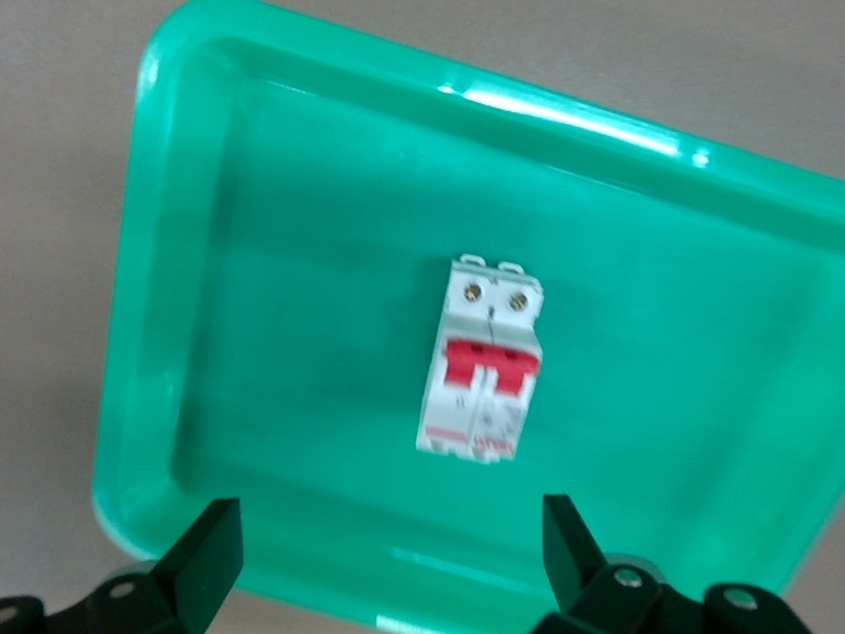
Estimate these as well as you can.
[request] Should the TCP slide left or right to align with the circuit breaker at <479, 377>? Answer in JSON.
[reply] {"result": "right"}
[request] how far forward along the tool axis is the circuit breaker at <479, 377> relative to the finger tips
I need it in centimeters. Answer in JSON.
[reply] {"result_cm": 1.5}
